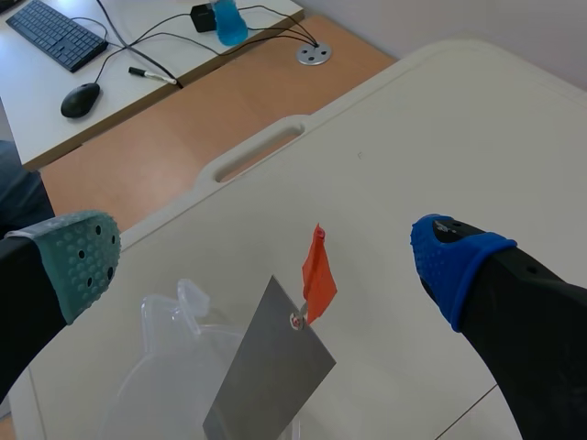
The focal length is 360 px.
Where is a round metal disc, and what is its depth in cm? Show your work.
Position in the image: (310, 55)
Edge pixels: (296, 56), (331, 52)
Size in the image = sqrt((331 - 296)^2 + (56 - 52)^2) = 35 px
Real size ≈ 7.6 cm
Distance = focal length * real size / size in the image = 360 * 7.6 / 35 = 78.2 cm
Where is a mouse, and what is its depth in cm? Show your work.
Position in the image: (78, 103)
Edge pixels: (70, 92), (91, 108)
Size in the image = sqrt((91 - 70)^2 + (108 - 92)^2) = 26 px
Real size ≈ 5.7 cm
Distance = focal length * real size / size in the image = 360 * 5.7 / 26 = 78.9 cm
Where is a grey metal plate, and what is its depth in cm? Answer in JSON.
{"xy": [282, 362], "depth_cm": 14.9}
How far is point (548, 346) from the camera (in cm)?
6.8
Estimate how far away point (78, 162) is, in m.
0.704
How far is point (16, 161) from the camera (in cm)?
98.2
